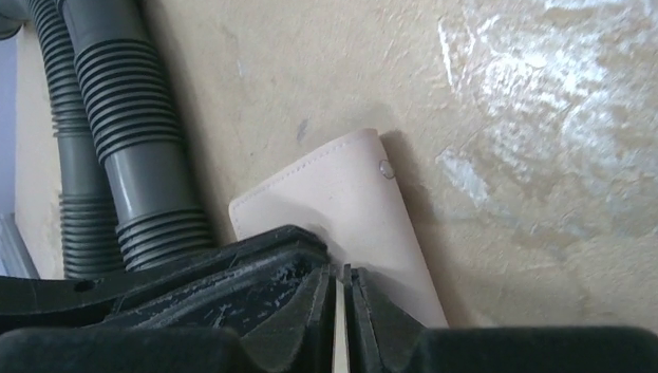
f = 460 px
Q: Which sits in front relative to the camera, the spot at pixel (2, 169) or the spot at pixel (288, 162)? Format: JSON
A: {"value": "spot at pixel (288, 162)"}
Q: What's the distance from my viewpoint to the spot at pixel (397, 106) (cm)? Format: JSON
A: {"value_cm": 16.1}
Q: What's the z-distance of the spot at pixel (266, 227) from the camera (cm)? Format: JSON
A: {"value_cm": 17.6}
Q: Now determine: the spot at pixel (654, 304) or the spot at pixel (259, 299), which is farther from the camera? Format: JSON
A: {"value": "spot at pixel (259, 299)"}
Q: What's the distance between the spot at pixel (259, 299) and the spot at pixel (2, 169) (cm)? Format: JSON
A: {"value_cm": 62.6}
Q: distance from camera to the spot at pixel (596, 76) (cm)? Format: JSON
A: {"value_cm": 11.5}
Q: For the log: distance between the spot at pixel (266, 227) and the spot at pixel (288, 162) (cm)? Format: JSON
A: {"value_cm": 4.1}
